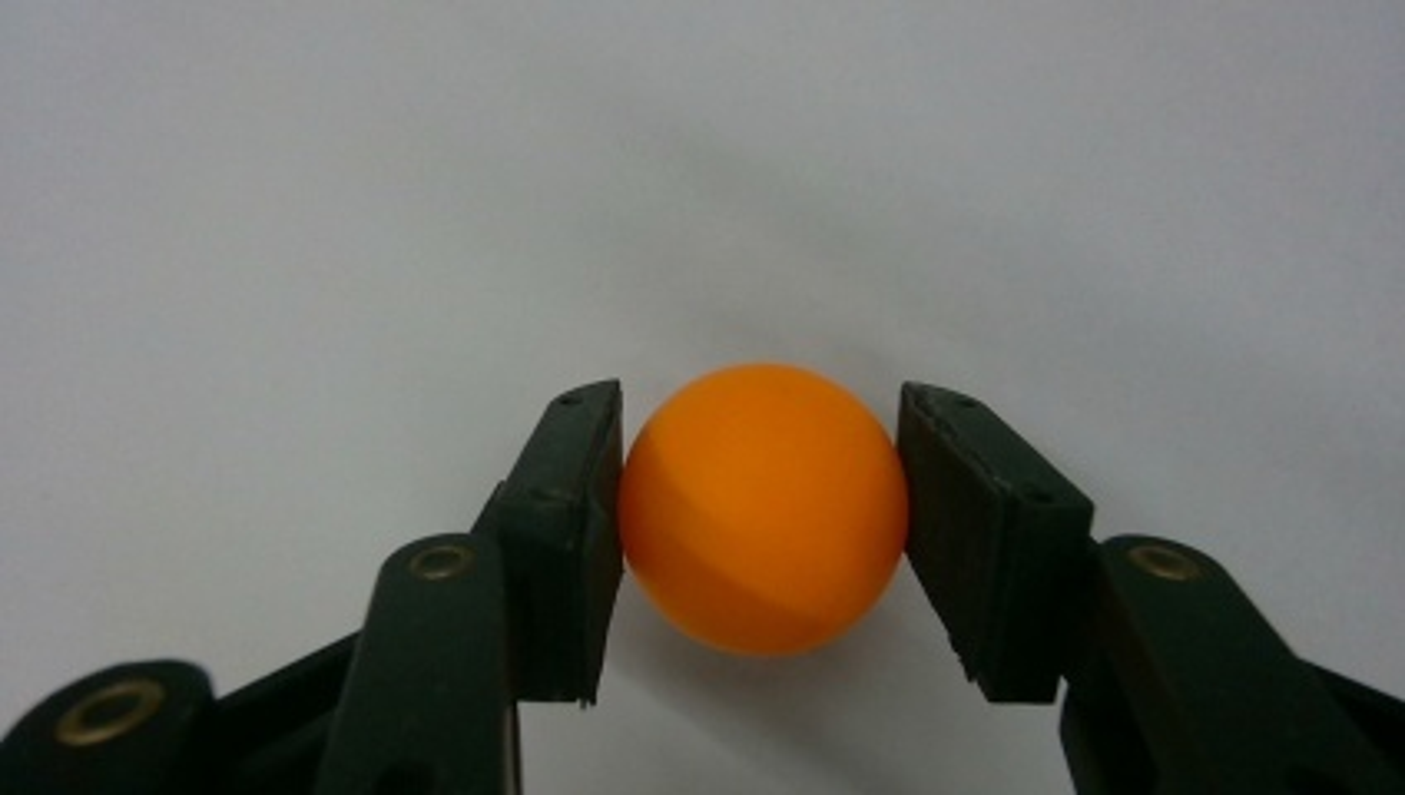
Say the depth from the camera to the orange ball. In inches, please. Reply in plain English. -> From where the picture was taken, the orange ball is about 3.1 inches away.
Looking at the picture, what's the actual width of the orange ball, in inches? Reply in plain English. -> The physical width of the orange ball comes out to 1.3 inches.
